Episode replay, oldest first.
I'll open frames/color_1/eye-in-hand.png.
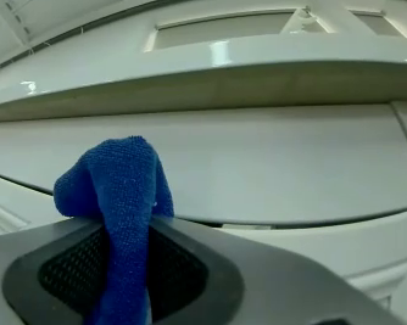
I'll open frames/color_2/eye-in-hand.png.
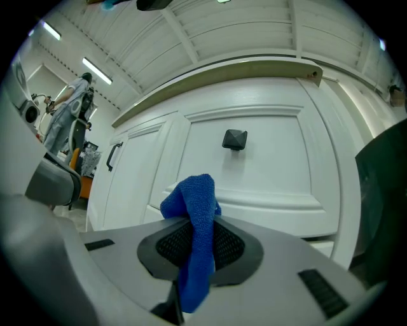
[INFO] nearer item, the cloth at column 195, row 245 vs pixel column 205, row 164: the cloth at column 195, row 245
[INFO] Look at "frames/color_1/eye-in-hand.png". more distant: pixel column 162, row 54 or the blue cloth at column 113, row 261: pixel column 162, row 54
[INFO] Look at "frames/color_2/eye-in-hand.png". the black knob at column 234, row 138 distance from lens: 4.7 inches
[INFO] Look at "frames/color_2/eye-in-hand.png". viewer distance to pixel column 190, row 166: 6.0 inches
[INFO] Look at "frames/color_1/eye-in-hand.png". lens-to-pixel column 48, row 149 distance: 5.9 inches
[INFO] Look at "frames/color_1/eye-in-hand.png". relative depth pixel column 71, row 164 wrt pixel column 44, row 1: -40.3 inches
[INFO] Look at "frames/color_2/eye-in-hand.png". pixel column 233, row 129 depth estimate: 4.9 inches
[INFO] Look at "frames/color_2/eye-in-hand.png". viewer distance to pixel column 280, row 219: 3.1 inches
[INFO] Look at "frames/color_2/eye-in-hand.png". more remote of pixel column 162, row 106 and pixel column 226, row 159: pixel column 162, row 106
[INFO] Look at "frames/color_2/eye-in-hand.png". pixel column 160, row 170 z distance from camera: 6.7 inches
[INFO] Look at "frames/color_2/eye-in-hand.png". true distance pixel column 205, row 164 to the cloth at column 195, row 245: 4.1 inches
